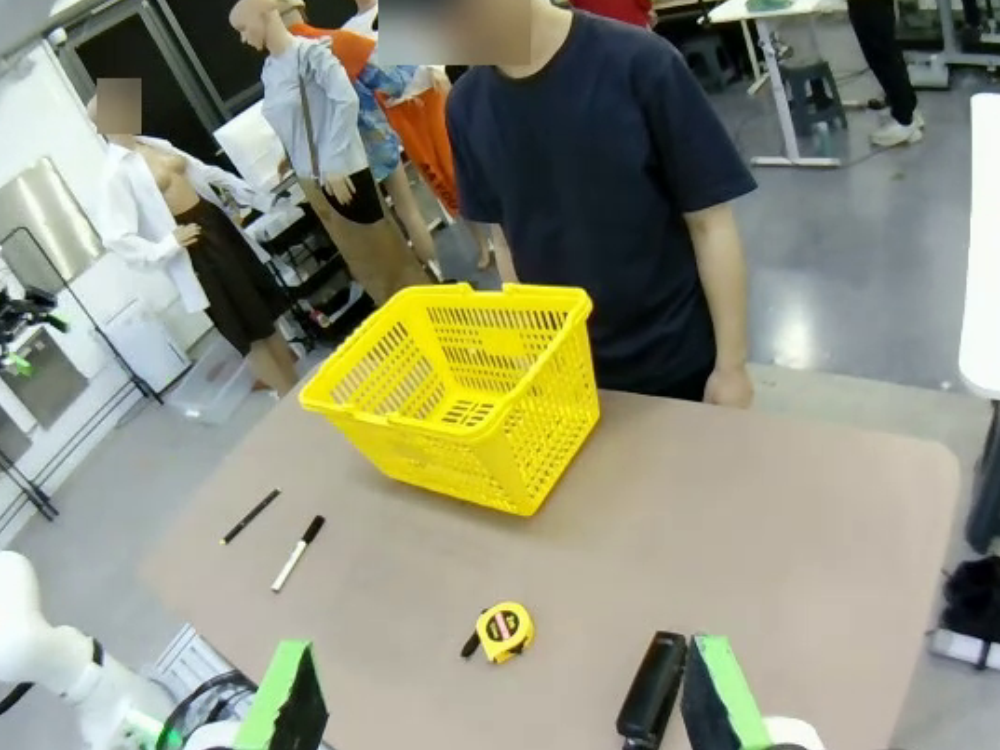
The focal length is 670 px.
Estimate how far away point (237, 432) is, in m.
3.221
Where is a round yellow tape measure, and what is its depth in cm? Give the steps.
Location: (503, 631)
Edges: (488, 660), (518, 604)
Span in the image = √((518 − 488)² + (660 − 604)²) = 64 px
Real span ≈ 6.9 cm
Depth = focal length × real span / span in the image = 670 × 6.9 / 64 = 72.2 cm
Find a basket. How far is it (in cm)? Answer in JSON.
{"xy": [462, 389], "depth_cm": 106.1}
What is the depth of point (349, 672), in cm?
76.5
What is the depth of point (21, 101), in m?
2.965
